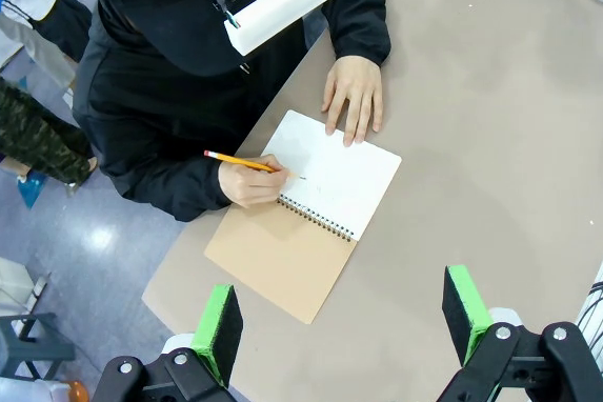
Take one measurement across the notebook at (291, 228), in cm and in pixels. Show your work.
Physical size ≈ 26.5 cm
Edge pixels: (256, 290), (342, 141)
Apparent size = √((342 − 256)² + (290 − 141)²) = 172 px
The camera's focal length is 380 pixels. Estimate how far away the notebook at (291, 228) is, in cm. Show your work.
Distance = focal length × physical size / apparent size = 380 × 26.5 / 172 = 58.5 cm
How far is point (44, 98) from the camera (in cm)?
228.8
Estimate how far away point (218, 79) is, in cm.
59.6
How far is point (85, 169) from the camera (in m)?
1.83
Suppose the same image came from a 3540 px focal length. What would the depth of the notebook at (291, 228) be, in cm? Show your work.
Distance = focal length × physical size / apparent size = 3540 × 26.5 / 172 = 545.4 cm
